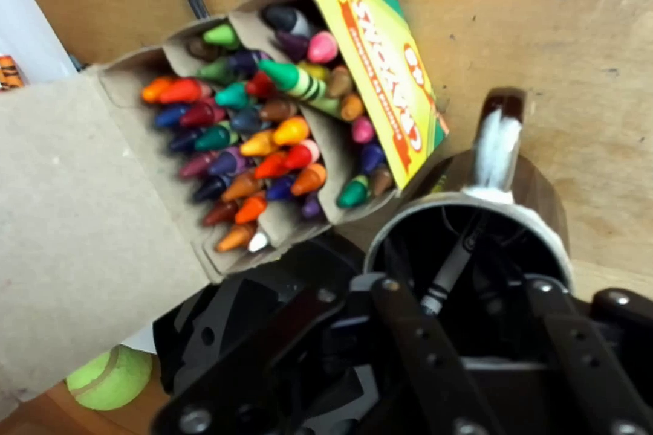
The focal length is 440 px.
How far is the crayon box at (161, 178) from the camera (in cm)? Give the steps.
Real size ≈ 7.4 cm
Edges: (99, 66), (218, 282)
Size in the image = √((218 − 99)² + (282 − 66)²) = 247 px
Depth = focal length × real size ÷ size in the image = 440 × 7.4 ÷ 247 = 13.2 cm
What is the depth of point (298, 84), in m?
0.132
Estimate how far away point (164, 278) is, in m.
0.137
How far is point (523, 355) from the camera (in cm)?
12.1
